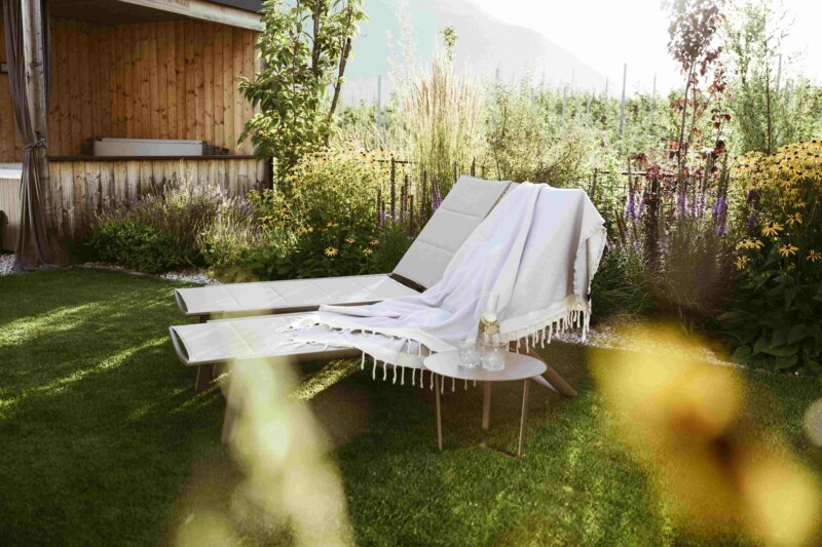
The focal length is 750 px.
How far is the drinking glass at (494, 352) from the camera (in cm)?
273.0
